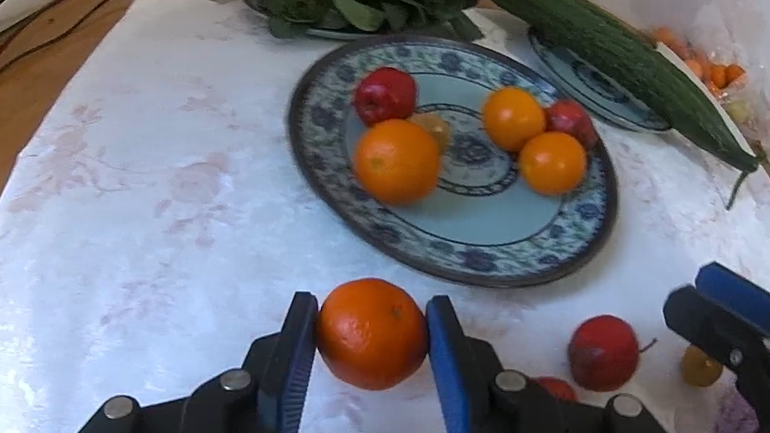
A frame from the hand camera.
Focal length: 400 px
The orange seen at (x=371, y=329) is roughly 31 millimetres across.
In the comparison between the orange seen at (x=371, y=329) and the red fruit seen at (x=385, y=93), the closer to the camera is the orange.
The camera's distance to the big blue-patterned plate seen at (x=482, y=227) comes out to 172 millimetres.
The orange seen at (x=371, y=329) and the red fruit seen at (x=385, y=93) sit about 113 millimetres from each other.
